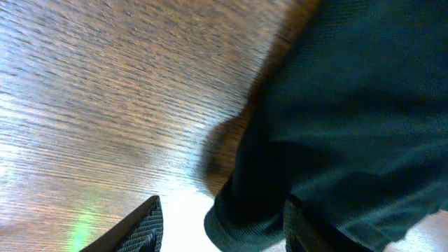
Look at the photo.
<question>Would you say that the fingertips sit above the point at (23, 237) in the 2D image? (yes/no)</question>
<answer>yes</answer>
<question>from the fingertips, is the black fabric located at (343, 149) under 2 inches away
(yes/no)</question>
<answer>no</answer>
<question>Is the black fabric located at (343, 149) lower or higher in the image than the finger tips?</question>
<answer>higher</answer>
